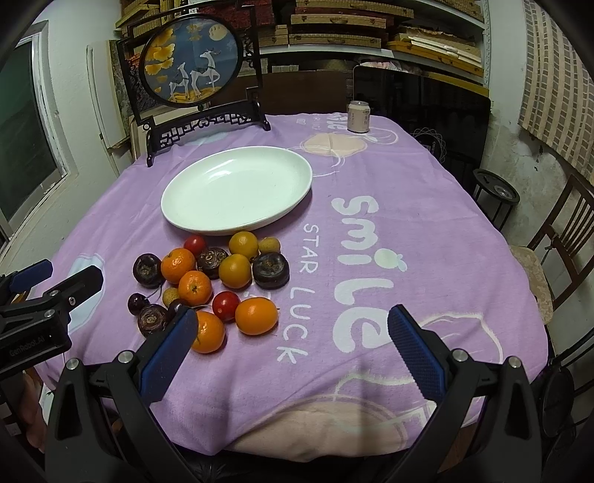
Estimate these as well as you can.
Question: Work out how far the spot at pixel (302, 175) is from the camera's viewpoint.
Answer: It's roughly 36.8cm from the lens.

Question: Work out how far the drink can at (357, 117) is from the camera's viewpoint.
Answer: It's roughly 55.1cm from the lens.

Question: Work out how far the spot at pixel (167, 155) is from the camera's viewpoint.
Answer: It's roughly 57.7cm from the lens.

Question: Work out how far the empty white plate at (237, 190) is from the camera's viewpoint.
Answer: It's roughly 37.8cm from the lens.

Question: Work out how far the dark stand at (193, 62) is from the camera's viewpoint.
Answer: It's roughly 44.7cm from the lens.

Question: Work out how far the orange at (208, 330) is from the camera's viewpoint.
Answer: It's roughly 18.0cm from the lens.

